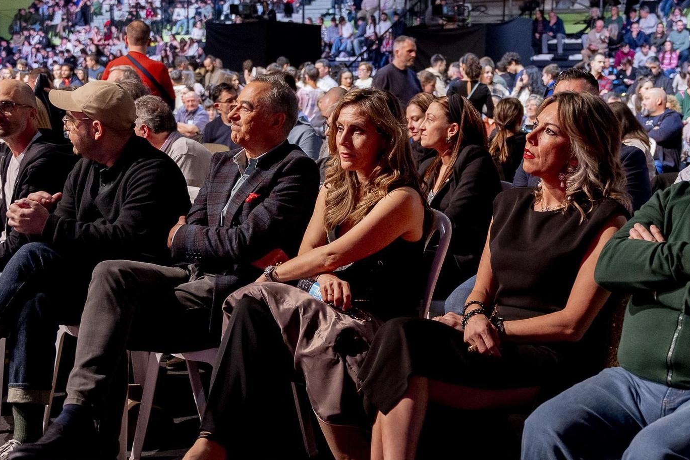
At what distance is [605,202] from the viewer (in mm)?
2226

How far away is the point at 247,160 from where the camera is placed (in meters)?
3.00

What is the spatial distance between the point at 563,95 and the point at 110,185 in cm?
155

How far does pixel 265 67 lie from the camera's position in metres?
13.3

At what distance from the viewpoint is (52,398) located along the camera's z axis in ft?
9.78

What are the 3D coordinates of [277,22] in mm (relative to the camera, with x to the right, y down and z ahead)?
(-1053, -3233, 13879)

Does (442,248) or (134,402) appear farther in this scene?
(134,402)

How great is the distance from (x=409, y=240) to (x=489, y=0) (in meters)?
15.7

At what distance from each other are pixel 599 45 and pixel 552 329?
13.0m

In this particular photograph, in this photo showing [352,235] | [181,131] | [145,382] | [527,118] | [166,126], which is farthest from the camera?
[527,118]

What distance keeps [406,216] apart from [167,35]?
18864 millimetres

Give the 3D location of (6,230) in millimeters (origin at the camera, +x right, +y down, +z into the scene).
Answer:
(-1368, 4, 3557)

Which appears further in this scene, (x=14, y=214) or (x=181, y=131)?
(x=181, y=131)

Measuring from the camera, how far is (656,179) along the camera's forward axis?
14.1 feet

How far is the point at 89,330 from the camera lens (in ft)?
8.57

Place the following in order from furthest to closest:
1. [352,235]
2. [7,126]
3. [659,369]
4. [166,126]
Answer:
[166,126]
[7,126]
[352,235]
[659,369]

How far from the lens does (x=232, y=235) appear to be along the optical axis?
2.78 m

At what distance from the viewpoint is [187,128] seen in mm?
6926

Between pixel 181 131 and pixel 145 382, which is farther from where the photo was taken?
pixel 181 131

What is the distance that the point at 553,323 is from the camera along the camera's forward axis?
2.14 meters

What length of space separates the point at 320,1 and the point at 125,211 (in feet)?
56.9

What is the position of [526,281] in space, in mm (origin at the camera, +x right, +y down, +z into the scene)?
(463, 131, 2240)

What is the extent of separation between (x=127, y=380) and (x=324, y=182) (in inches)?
34.4
